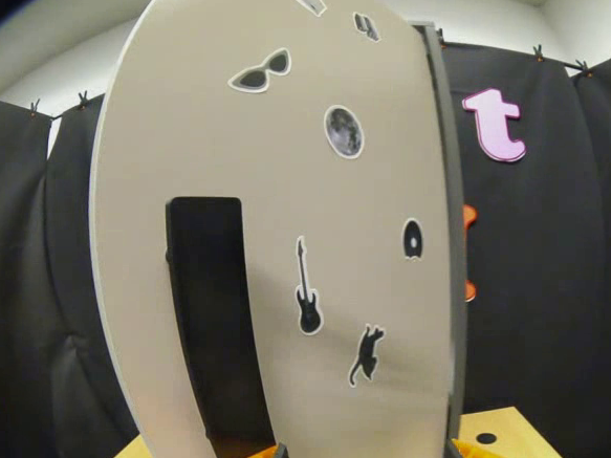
From this vantage point, how far off is the spot at pixel (577, 224)? Answer in a sentence.
The distance between the lens and the spot at pixel (577, 224) is 67.0 cm.

Distance of the spot at pixel (569, 74) from the lens? Answer in a sentence.
In this image, the depth of the spot at pixel (569, 74) is roughly 74.3 cm.

Estimate the true distance between the spot at pixel (571, 245) and the spot at pixel (569, 74). Answer in a sentence.
Going straight from the spot at pixel (571, 245) to the spot at pixel (569, 74) covers 68.4 cm.

What is the true 3D distance from the spot at pixel (563, 428) to the spot at pixel (80, 354)? Answer in a sentence.
The estimated distance from the spot at pixel (80, 354) to the spot at pixel (563, 428) is 138.0 cm.

